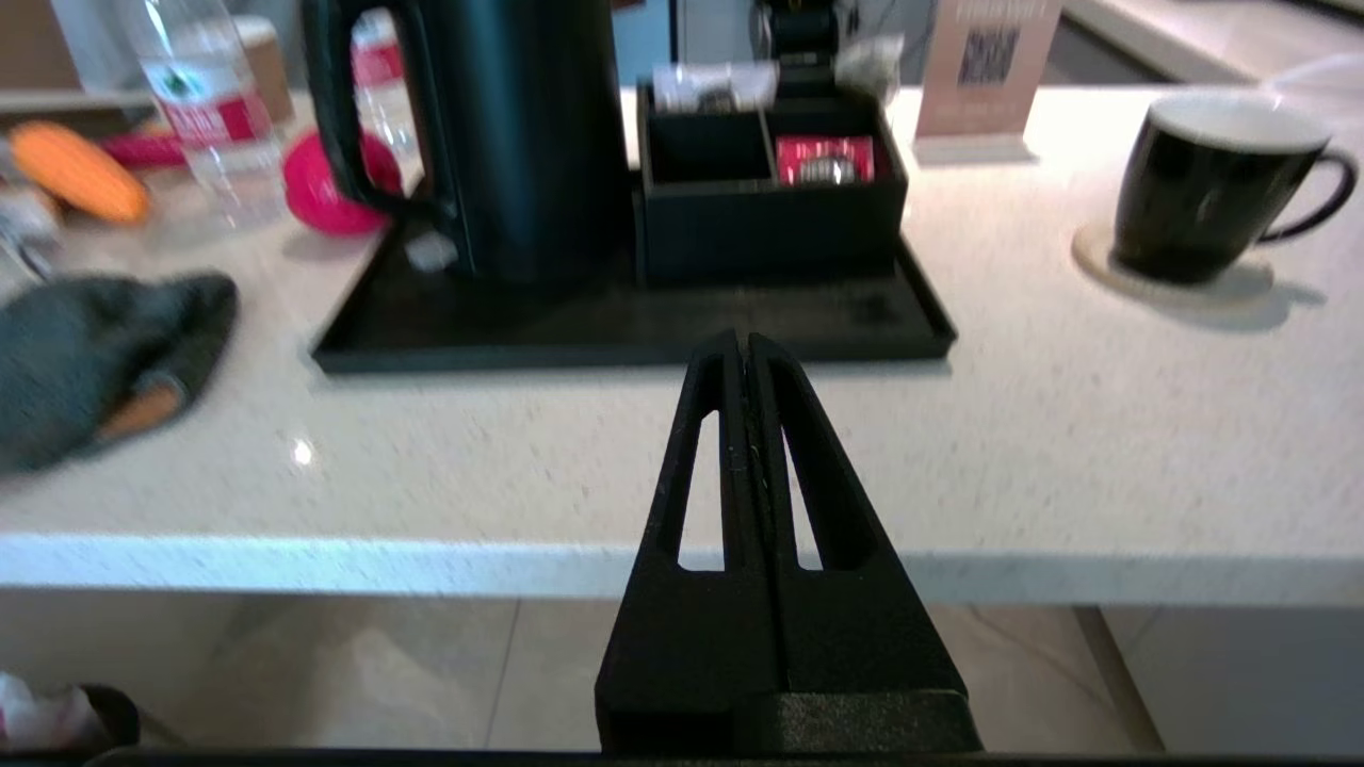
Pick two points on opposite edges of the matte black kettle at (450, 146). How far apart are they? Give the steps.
True size ≈ 17.1 cm
Opposite edges: (323, 146), (623, 146)
Size in pixels = 623 − 323 = 300 px
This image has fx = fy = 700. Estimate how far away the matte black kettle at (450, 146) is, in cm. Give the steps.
Distance = focal length × true size / size in pixels = 700 × 17.1 / 300 = 39.9 cm
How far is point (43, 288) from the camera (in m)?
0.370
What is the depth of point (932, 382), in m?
0.368
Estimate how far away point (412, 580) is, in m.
0.318
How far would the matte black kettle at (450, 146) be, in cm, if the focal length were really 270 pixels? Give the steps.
Distance = focal length × true size / size in pixels = 270 × 17.1 / 300 = 15.4 cm
